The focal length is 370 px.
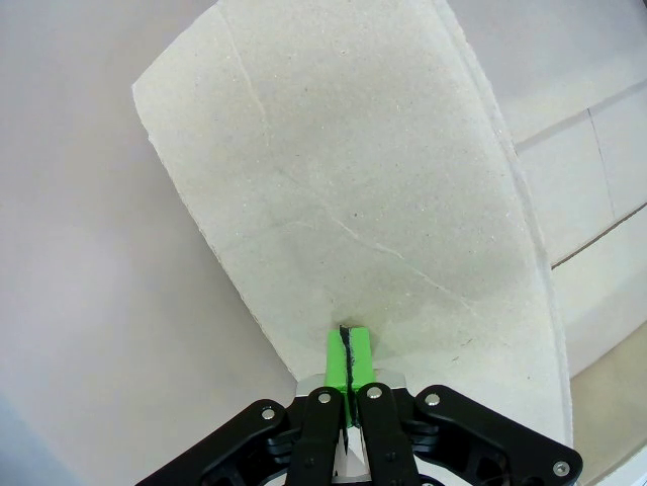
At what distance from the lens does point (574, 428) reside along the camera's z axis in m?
0.219

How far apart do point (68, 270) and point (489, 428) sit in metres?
0.268

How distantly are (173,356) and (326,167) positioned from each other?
19.2cm

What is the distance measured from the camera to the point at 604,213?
0.710 feet

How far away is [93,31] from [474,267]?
0.826 feet

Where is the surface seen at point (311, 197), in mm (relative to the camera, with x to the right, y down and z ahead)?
(-4, -18, 131)

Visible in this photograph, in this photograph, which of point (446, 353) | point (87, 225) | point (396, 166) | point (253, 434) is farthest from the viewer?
point (87, 225)

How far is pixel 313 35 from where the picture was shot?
0.104 m

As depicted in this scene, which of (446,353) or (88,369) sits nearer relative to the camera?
(446,353)

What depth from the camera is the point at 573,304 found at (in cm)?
23.8

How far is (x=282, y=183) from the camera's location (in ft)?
0.435

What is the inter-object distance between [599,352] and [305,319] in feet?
0.939

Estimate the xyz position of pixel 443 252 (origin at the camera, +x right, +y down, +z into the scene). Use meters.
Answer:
(0.042, 0.002, 0.124)

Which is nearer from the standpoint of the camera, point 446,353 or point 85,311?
point 446,353

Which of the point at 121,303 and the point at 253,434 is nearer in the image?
the point at 253,434

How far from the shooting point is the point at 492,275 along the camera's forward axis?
122 millimetres

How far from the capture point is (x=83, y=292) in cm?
22.5

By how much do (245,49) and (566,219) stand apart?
230 mm

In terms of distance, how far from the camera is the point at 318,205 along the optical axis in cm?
13.1

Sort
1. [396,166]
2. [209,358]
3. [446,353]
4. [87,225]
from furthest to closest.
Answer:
[209,358], [87,225], [446,353], [396,166]

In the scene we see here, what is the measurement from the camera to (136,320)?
0.762 feet

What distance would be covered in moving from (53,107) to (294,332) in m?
0.214

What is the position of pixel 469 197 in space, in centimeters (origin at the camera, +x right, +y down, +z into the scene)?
(4.8, -1.6, 11.3)
